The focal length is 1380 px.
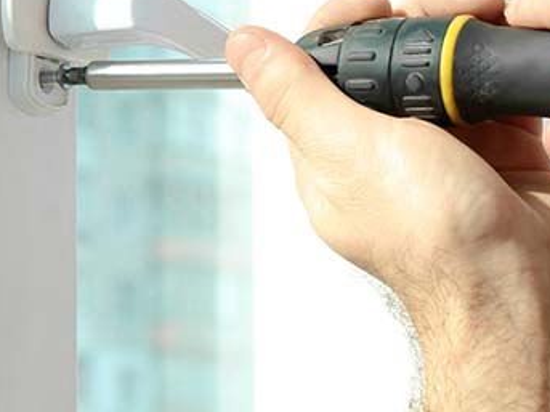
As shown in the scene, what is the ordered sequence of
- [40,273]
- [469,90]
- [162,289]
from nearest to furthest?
[469,90] < [40,273] < [162,289]

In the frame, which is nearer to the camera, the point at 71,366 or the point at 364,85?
the point at 364,85

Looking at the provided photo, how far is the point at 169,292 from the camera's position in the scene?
72 cm

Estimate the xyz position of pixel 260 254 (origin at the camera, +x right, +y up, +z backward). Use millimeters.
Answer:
(-8, -28, -802)

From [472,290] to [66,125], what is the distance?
0.69 feet

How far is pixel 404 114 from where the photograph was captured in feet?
1.68

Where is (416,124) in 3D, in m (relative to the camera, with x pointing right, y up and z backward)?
(0.05, 0.03, -0.51)

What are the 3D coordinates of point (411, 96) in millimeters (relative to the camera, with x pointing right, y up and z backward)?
(49, 40, -501)

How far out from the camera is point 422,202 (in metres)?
0.50

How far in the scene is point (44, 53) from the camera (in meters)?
0.60

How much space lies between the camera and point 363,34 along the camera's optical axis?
0.51 metres

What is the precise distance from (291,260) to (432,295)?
12.0 inches

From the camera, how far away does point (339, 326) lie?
2.81ft

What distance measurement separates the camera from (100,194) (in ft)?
2.20

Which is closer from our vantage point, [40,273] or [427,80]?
[427,80]

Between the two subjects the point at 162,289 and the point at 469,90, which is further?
the point at 162,289

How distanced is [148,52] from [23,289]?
0.16 meters

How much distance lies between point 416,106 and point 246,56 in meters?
0.07

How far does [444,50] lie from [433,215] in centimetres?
6

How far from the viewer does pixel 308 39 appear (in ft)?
1.74

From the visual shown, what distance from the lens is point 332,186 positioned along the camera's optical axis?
0.53 m

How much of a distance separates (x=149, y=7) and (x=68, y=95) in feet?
0.19

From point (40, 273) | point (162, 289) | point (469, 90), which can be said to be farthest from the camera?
point (162, 289)
